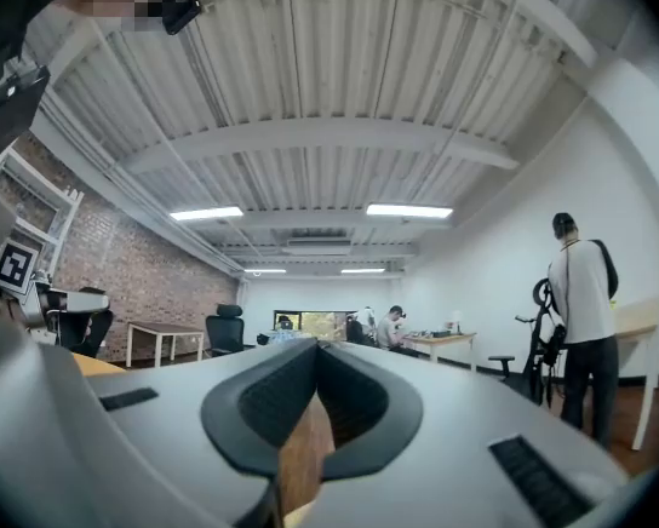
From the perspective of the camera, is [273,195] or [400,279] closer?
[273,195]

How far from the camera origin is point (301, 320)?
560.4cm

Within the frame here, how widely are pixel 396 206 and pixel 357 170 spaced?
2.385 feet

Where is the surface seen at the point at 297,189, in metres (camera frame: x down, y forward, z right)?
(-1.134, 2.630, -0.481)

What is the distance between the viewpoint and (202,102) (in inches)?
45.59

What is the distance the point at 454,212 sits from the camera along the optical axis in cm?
308.2

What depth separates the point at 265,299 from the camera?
5500 millimetres

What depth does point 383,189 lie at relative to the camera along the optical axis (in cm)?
266.7

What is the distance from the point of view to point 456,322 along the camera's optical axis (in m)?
2.566

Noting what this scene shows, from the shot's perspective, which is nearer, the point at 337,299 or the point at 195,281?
the point at 195,281

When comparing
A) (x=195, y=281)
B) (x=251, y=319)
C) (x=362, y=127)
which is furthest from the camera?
(x=251, y=319)

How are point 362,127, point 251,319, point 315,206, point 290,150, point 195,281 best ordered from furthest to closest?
point 251,319
point 195,281
point 315,206
point 290,150
point 362,127

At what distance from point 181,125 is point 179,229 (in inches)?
81.19

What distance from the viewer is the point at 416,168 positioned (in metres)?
2.228

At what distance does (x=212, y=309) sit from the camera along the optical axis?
4553 mm

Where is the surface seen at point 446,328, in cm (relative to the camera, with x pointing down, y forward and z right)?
(107.2, 270.5, 190.8)

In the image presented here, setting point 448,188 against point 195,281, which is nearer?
point 448,188

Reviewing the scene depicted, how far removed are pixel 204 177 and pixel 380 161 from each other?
251.3cm

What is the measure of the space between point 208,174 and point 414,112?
8.929ft

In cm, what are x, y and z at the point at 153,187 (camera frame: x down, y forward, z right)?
(-125.1, 213.8, -294.3)

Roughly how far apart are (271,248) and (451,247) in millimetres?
4036

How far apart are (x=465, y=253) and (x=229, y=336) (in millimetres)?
3880

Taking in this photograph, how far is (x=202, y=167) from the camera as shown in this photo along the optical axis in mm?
1987
